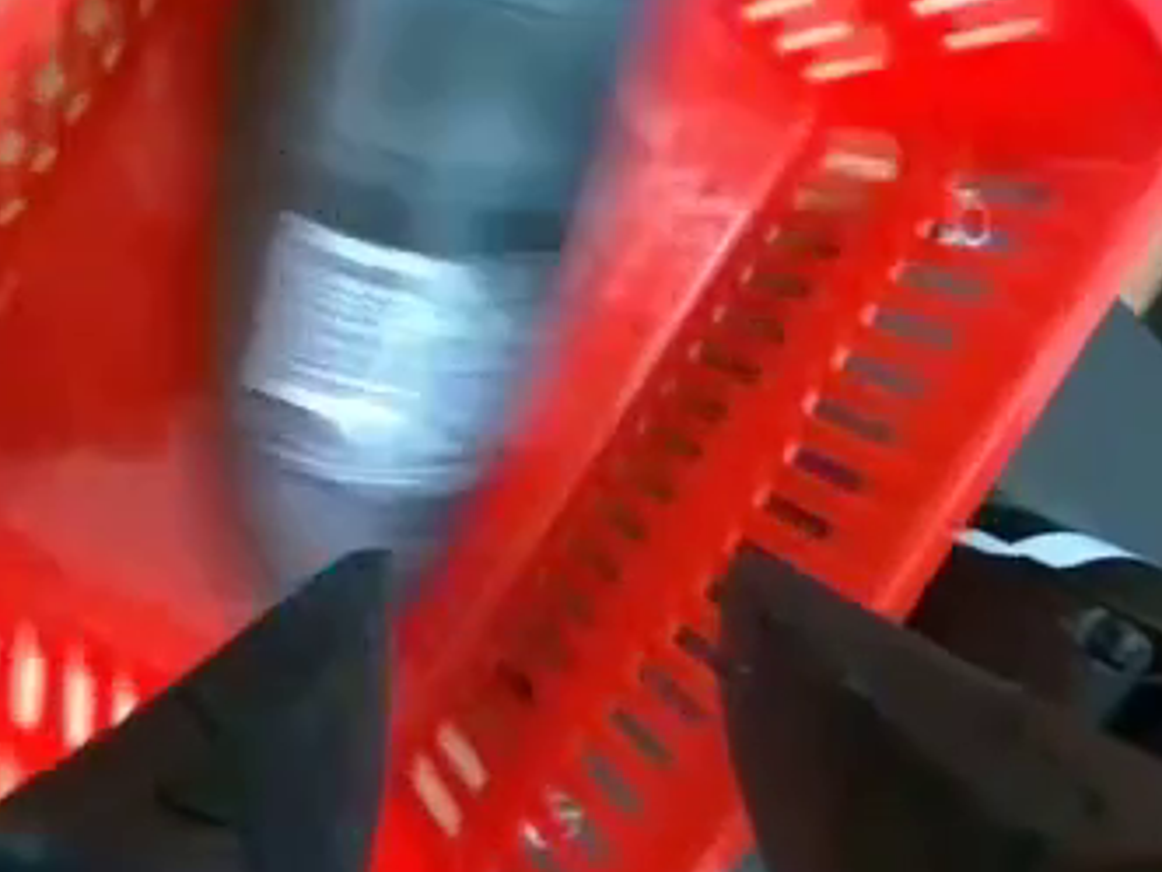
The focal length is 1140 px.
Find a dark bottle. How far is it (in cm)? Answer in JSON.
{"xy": [442, 8], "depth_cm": 11.1}
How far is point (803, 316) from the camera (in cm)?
15.9
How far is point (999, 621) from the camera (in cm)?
14.2
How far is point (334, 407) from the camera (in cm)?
12.8
